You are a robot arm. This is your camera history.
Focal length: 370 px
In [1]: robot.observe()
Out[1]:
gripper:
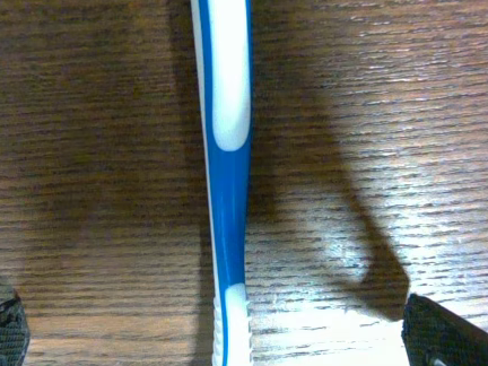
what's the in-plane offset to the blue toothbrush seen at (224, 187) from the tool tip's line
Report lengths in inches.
0.2 right / 1.6 up
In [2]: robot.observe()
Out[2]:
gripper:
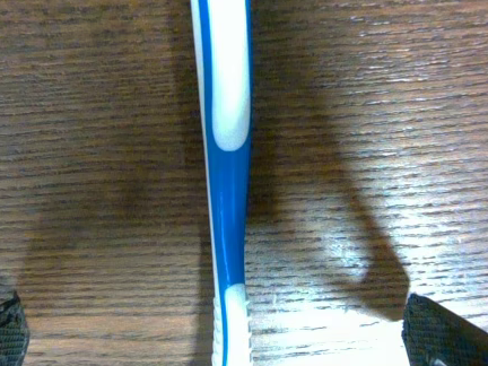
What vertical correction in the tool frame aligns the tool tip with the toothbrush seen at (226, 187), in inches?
1.5 up
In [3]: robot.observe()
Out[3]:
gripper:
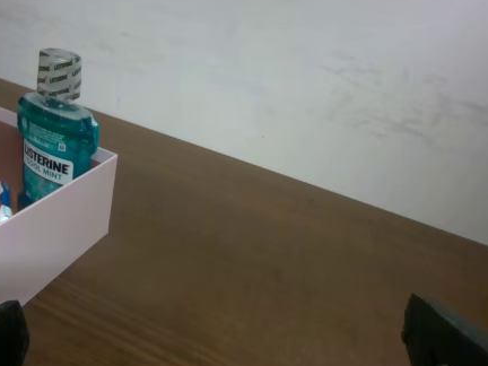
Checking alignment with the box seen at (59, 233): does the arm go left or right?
left
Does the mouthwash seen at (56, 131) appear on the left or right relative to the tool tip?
left
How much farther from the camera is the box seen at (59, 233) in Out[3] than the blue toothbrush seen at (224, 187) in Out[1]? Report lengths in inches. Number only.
8.7
